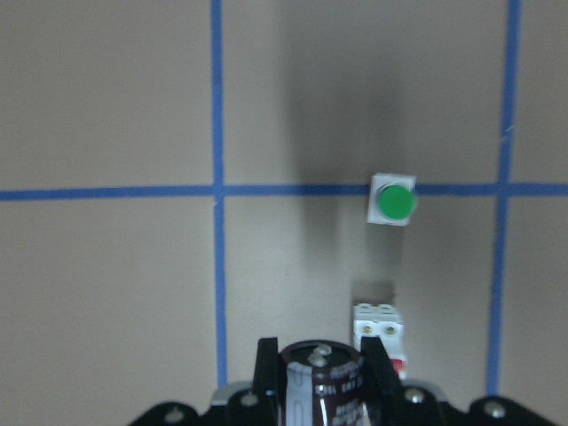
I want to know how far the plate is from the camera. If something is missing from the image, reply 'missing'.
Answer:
missing
From this vantage point, how far off is the capacitor? If something is missing from the image, reply 'missing'.
Answer:
Approximately 14cm.
How far off is the green-capped push button at (394, 202) from the surface at (537, 115)? If something is missing from the image, reply 'missing'.
Answer:
They're about 13cm apart.
